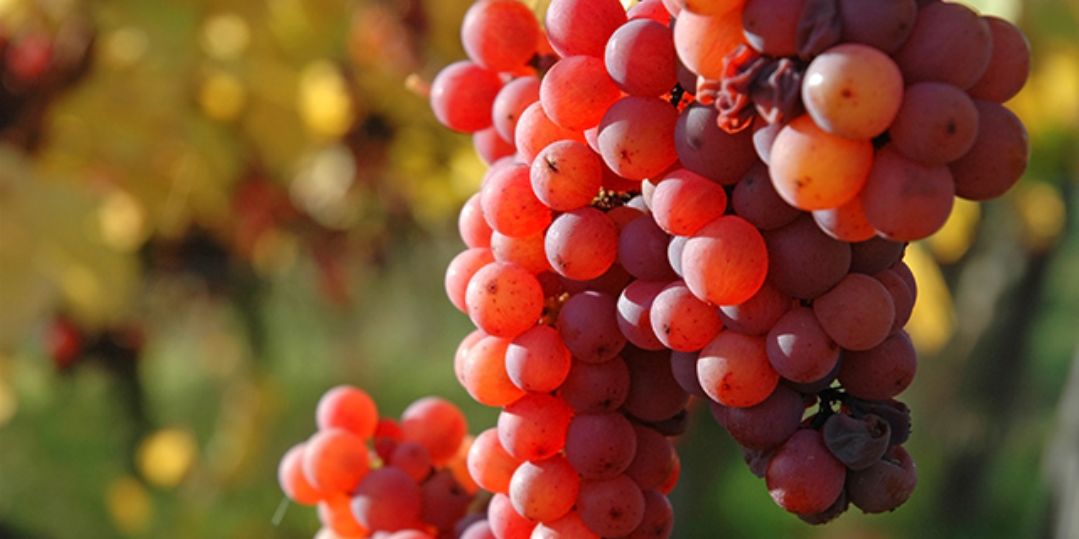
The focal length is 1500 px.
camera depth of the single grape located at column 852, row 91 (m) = 0.208
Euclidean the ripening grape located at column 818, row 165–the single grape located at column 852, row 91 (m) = 0.012
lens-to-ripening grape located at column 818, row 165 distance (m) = 0.213
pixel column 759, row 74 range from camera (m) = 0.218
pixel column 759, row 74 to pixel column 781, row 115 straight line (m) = 0.007
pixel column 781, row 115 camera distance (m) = 0.216
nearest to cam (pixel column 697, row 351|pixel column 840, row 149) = pixel column 840, row 149
